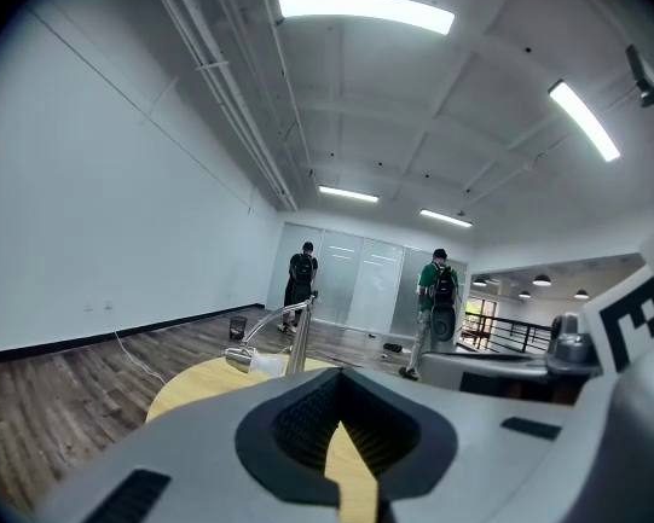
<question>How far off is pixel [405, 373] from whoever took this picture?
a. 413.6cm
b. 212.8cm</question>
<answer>b. 212.8cm</answer>
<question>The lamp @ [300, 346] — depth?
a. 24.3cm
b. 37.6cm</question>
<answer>b. 37.6cm</answer>
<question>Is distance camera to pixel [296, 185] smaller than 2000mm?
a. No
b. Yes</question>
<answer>a. No</answer>
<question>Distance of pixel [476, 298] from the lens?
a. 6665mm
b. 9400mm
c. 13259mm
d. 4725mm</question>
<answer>d. 4725mm</answer>
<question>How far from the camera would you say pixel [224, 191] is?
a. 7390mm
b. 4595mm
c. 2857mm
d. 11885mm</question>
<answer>c. 2857mm</answer>
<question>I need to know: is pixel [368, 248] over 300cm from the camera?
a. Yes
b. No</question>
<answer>a. Yes</answer>
